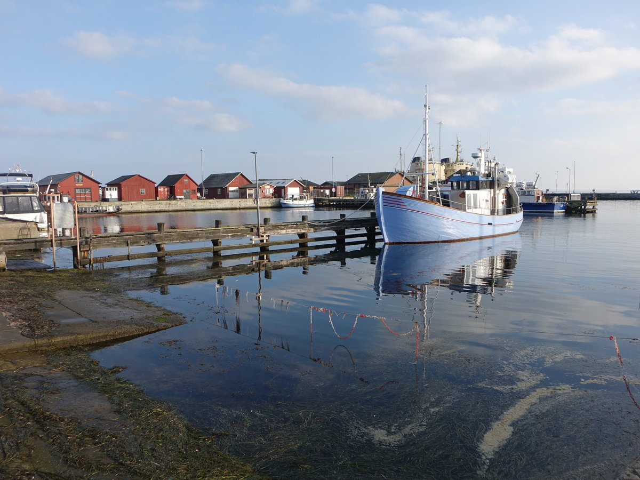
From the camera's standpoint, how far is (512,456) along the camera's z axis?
18.1 ft

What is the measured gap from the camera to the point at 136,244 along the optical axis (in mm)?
18922

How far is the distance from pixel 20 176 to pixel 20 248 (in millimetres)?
9610

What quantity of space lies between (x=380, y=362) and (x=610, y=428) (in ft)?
12.4

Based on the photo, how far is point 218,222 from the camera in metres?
22.4

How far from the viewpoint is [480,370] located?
27.0 ft

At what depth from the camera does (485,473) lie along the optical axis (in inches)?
205

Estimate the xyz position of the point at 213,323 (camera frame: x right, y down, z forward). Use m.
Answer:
(-2.62, 2.06, 10.76)

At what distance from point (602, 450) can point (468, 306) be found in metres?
7.99

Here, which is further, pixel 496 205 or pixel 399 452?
pixel 496 205

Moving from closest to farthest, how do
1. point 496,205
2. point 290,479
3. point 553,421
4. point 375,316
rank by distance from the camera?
point 290,479 → point 553,421 → point 375,316 → point 496,205

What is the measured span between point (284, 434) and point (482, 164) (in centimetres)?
3187

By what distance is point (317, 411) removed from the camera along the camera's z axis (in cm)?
646

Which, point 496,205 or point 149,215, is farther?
point 149,215

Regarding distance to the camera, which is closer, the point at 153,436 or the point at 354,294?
the point at 153,436

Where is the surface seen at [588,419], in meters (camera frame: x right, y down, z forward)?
(3.96, 2.64, 6.43)

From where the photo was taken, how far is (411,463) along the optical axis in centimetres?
531

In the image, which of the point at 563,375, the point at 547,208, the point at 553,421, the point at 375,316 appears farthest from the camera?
the point at 547,208

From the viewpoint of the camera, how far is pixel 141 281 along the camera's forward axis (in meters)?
16.3

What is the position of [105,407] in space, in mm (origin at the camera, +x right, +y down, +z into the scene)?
(-2829, 2204, 5754)

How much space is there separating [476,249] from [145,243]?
64.4ft

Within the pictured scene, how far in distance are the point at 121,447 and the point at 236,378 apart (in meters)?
2.88

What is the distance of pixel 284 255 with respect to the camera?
2511 cm
